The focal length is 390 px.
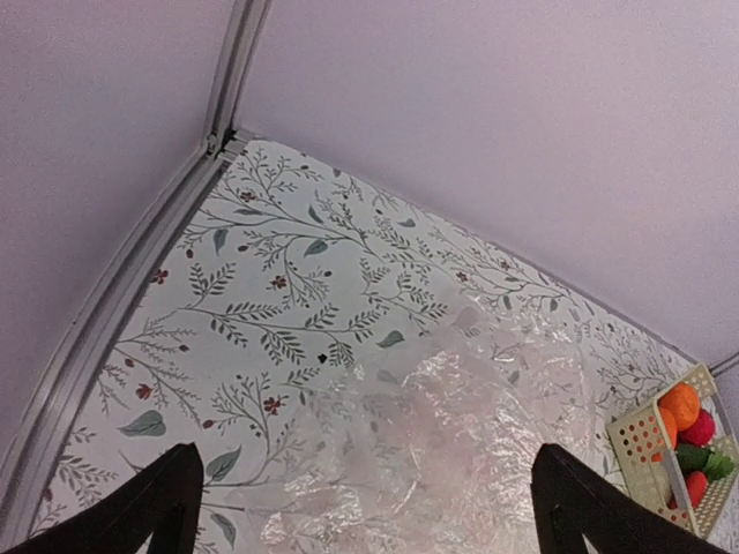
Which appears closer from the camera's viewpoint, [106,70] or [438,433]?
[106,70]

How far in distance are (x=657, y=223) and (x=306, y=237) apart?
0.506 m

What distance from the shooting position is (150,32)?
0.219 m

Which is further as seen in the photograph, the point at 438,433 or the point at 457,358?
the point at 457,358

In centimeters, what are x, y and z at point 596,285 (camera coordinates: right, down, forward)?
(38.8, 2.3, 58.6)

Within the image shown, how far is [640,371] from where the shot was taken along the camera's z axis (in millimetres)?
529

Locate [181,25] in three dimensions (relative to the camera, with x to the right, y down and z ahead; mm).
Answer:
(-152, -204, 258)

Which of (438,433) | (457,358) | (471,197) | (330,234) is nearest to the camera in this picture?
(438,433)

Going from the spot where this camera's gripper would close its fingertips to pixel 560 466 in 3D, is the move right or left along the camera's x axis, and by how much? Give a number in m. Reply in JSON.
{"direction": "right", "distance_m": 0.046}

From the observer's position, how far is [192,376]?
26.6 centimetres

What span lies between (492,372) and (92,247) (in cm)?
40.3

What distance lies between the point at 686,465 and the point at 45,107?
0.797m

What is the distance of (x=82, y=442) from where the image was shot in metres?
0.201

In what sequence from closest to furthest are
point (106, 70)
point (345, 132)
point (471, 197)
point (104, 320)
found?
1. point (106, 70)
2. point (104, 320)
3. point (345, 132)
4. point (471, 197)

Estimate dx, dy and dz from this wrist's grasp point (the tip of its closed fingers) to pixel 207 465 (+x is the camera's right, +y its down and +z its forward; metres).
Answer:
(-0.109, 0.081, 0.140)

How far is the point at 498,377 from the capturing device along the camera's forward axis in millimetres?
390

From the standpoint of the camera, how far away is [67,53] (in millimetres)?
146

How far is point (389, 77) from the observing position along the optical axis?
0.405 meters

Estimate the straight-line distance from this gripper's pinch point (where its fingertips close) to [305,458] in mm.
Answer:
197

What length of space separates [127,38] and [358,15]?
0.249m

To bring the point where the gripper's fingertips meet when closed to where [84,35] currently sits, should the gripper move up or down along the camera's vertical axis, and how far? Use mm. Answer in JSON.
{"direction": "up", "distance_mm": 183}

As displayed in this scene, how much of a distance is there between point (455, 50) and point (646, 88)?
23.6 cm

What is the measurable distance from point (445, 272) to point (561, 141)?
221 mm

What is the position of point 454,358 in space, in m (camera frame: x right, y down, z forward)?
(0.089, 0.087, 0.381)

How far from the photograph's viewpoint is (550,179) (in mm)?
466

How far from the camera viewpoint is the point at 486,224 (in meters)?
0.533

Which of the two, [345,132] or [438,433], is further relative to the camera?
[345,132]
